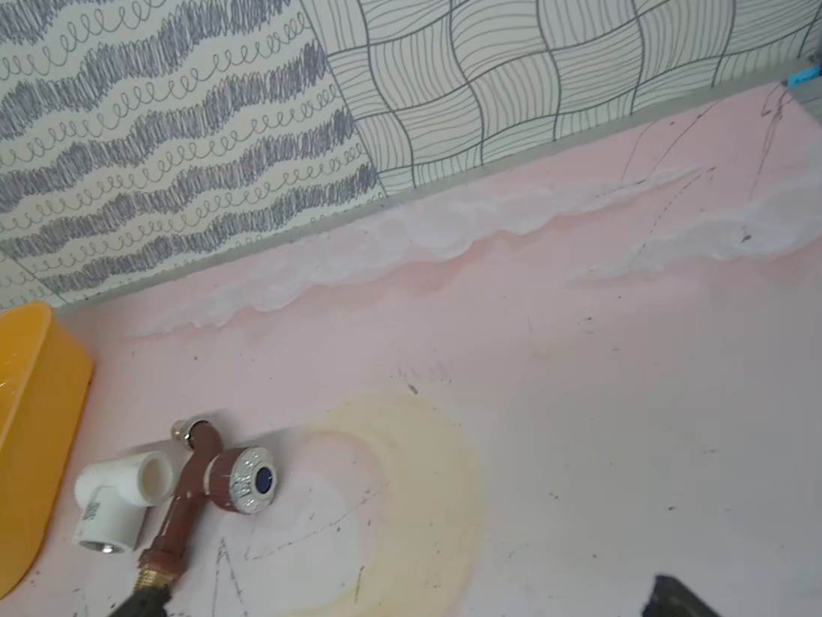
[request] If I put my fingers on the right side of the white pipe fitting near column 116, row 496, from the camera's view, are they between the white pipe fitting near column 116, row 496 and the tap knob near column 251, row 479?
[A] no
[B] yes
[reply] [B] yes
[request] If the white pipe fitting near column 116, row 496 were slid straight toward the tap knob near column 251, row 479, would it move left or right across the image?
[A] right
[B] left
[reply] [A] right
